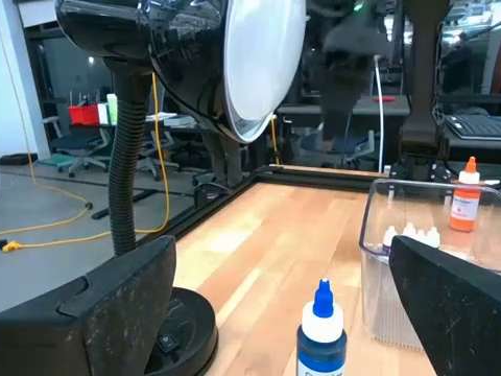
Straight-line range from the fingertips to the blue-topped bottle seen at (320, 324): 5.1 inches.
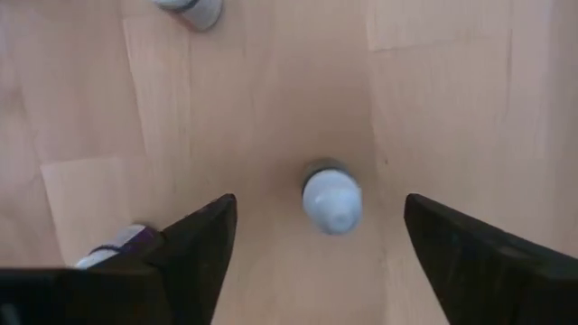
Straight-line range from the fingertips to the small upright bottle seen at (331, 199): 1.1 inches.
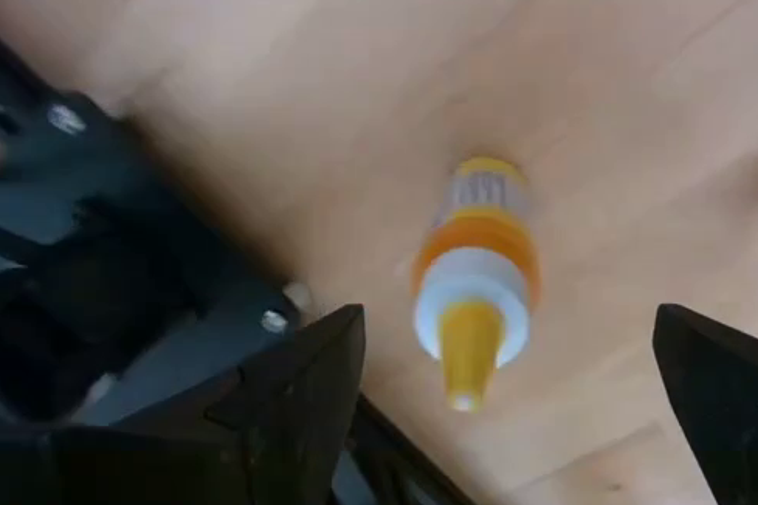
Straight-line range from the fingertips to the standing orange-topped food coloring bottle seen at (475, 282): 0.4 inches.
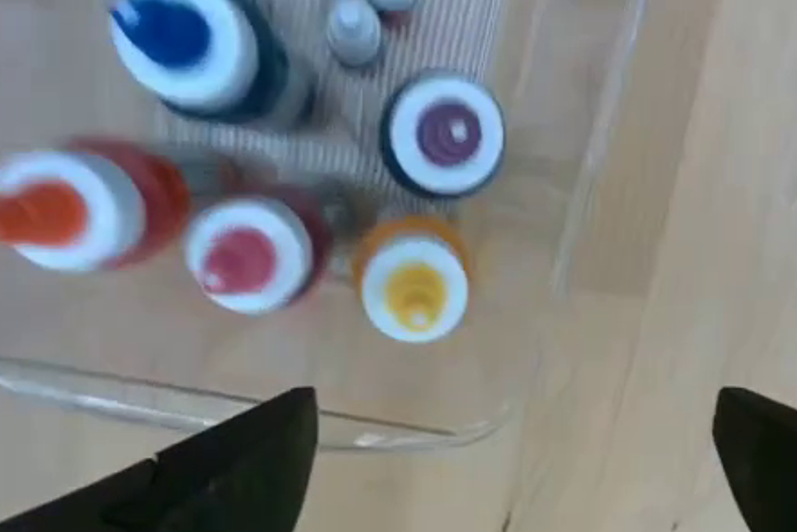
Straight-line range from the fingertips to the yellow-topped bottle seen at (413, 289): 2.6 inches.
